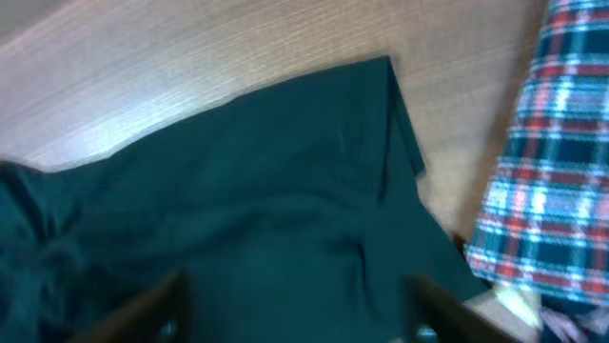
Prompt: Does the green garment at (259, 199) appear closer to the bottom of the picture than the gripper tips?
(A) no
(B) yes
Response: (A)

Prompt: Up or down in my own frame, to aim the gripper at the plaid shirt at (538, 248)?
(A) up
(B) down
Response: (B)

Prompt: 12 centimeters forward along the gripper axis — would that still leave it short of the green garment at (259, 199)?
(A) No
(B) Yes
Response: (B)

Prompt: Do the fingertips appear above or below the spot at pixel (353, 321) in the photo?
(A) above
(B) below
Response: (A)

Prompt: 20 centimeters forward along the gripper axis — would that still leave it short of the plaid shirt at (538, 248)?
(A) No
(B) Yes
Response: (A)

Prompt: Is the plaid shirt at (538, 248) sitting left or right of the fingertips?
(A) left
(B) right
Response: (B)

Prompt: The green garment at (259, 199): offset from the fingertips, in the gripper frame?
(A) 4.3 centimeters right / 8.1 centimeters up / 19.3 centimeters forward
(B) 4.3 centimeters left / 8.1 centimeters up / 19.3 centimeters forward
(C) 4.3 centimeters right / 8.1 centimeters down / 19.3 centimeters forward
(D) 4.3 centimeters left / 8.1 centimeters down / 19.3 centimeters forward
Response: (D)

